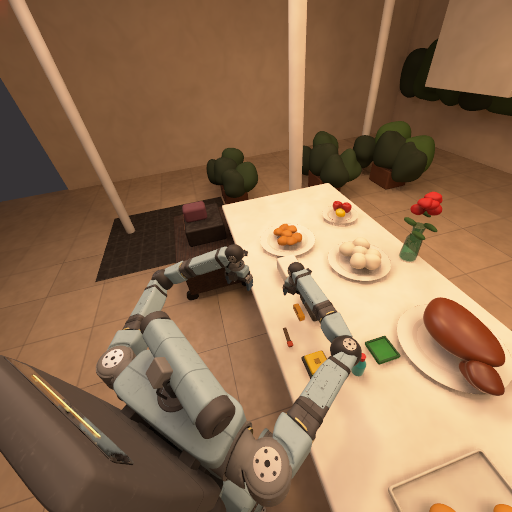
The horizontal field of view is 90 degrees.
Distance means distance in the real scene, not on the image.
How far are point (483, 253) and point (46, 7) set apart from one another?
21.016 feet

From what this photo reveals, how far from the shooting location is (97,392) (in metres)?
1.92

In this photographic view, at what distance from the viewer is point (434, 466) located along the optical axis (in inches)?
33.52

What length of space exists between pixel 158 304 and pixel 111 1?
4.96 meters

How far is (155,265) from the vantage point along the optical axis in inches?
117.64

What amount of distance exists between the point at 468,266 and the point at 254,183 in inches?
103.76

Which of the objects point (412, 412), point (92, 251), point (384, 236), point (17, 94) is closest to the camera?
point (412, 412)

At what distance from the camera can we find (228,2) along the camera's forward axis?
398.2 cm

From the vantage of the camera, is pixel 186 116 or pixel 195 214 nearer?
pixel 195 214

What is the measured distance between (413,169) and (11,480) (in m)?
4.77

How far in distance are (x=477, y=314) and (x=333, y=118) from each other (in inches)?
214.08

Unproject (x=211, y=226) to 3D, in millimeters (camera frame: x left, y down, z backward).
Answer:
(405, -269, -2298)

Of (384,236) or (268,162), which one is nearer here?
(384,236)

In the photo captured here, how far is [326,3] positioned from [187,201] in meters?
4.14

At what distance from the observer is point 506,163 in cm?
395.7

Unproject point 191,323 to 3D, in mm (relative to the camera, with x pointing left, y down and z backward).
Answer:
(594, 622, -2325)

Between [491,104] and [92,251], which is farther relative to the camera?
[491,104]

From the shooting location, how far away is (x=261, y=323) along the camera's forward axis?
2.26 m

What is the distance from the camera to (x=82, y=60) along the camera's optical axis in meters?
3.94

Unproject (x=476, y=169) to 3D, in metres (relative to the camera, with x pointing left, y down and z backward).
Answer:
(-3.626, -1.422, -4.150)

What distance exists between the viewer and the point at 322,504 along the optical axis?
135.7 centimetres

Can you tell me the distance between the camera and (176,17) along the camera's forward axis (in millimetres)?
3928

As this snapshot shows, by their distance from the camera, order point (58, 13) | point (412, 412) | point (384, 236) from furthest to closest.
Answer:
1. point (58, 13)
2. point (384, 236)
3. point (412, 412)
